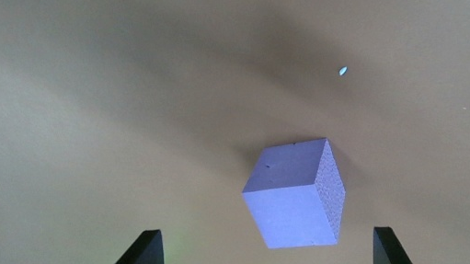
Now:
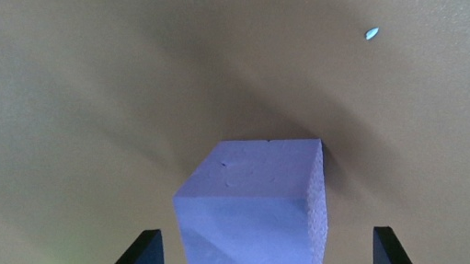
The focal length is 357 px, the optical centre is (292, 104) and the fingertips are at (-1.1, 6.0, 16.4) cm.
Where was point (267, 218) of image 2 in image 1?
[296, 197]
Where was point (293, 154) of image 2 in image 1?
[309, 153]
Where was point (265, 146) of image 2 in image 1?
[292, 148]
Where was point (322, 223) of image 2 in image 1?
[337, 191]
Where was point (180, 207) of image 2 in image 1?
[246, 198]
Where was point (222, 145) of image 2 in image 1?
[265, 152]
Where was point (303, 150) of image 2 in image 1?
[315, 149]
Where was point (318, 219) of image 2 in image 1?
[332, 190]
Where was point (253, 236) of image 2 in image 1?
[291, 208]
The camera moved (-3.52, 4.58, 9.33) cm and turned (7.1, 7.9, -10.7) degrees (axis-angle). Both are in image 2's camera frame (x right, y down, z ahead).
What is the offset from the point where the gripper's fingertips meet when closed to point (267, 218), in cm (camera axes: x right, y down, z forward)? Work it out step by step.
In image 1: (296, 197)
Lens distortion: small
With the camera's turn undone = (296, 197) rotated by (-7.1, -7.9, 10.7) degrees = (223, 242)
Parallax in x = 223 − 267 = -44 px
Pixels from centre = 223 − 292 = -69 px
Depth = (focal length × move right − pixels from centre × move ahead) / parallax = (357 × (-3.52) − (-69) × 9.33) / (-44) = (-1256.64 − (-643.77)) / (-44) = -612.87 / (-44) = 13.9 cm
Right of the camera = (x − centre x) × depth / focal length = (267 − 292) × 13.9 / 357 = -1.0 cm
Down from the camera = (y − centre y) × depth / focal length = (218 − 104) × 13.9 / 357 = 4.4 cm
From the fingertips = (right, down, depth) − fingertips = (-1.0, 4.4, 13.9) − (-1.1, 6.0, 16.4) = (0.1, -1.6, -2.5) cm
Between the fingers? maybe
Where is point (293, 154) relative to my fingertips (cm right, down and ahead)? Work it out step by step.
In image 1: (309, 153)
Lens distortion: small
With the camera's turn undone = (309, 153) rotated by (-7.1, -7.9, 10.7) degrees = (246, 197)
Parallax in x = 246 − 293 = -47 px
Pixels from centre = 246 − 292 = -46 px
Depth = (focal length × move right − pixels from centre × move ahead) / parallax = (357 × (-3.52) − (-46) × 9.33) / (-47) = (-1256.64 − (-429.18)) / (-47) = -827.46 / (-47) = 17.6 cm
Right of the camera = (x − centre x) × depth / focal length = (293 − 292) × 17.6 / 357 = 0.0 cm
Down from the camera = (y − centre y) × depth / focal length = (154 − 104) × 17.6 / 357 = 2.5 cm
From the fingertips = (right, down, depth) − fingertips = (0.0, 2.5, 17.6) − (-1.1, 6.0, 16.4) = (1.1, -3.5, 1.2) cm
Between the fingers? no
